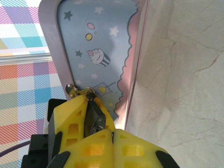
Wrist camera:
Seen from the camera, the tiny dark padlock at x=92, y=117 lies at a depth of 0.115 m.
Ranking the pale blue tin at x=98, y=42 and the point at x=186, y=59 by depth, the farther comes out as the point at x=186, y=59.
The distance from the camera to the point at x=175, y=65 is 0.172 m.
